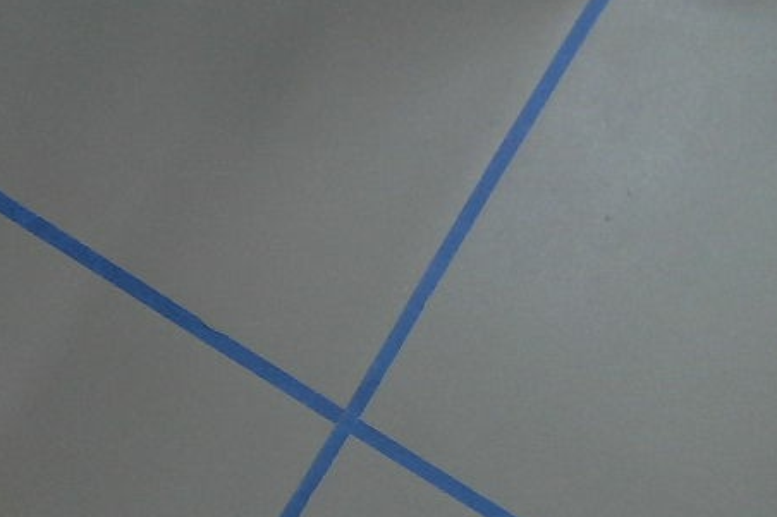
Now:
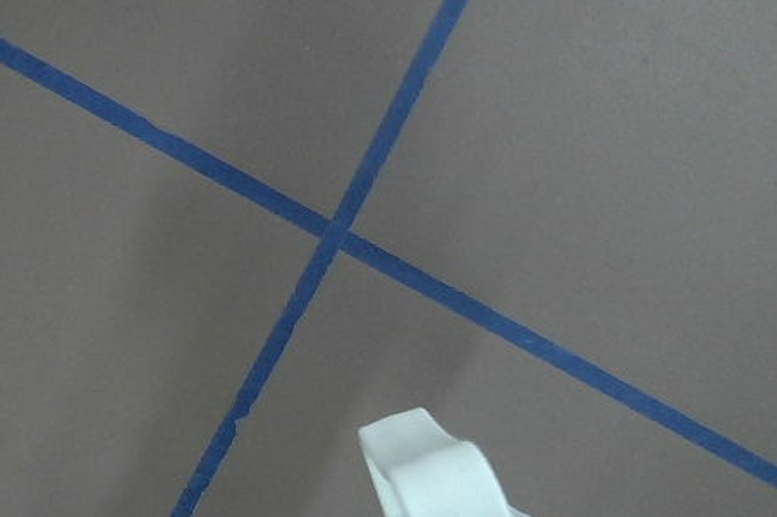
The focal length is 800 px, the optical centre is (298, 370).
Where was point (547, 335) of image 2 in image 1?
[516, 515]
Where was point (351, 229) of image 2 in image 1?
[362, 418]
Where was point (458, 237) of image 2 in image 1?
[445, 430]
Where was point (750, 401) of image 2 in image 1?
out of view
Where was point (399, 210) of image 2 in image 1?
[399, 405]
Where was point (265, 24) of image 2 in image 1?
[300, 253]
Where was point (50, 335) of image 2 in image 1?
[95, 496]
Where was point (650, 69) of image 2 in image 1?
[593, 309]
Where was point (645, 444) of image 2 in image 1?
out of view
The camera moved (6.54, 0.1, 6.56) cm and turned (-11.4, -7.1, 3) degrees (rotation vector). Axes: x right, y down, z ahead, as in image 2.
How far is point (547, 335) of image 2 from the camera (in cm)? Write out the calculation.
In image 1: (516, 515)
Lens distortion: small
With the camera's turn undone = (516, 515) rotated by (11.4, 7.1, -3) degrees = (626, 342)
Parallax in x = 626 - 547 = 79 px
Pixels from centre = 626 - 298 = 328 px
Depth = (focal length * move right - pixels from centre * move ahead) / parallax = (800 * 6.54 - 328 * 6.56) / 79 = (5232 - 2151.68) / 79 = 3080.32 / 79 = 39.0 cm
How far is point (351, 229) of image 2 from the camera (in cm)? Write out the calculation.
In image 1: (362, 418)
Lens distortion: small
With the camera's turn undone = (362, 418) rotated by (11.4, 7.1, -3) degrees = (463, 251)
Parallax in x = 463 - 351 = 112 px
Pixels from centre = 463 - 298 = 165 px
Depth = (focal length * move right - pixels from centre * move ahead) / parallax = (800 * 6.54 - 165 * 6.56) / 112 = (5232 - 1082.4) / 112 = 4149.6 / 112 = 37.1 cm
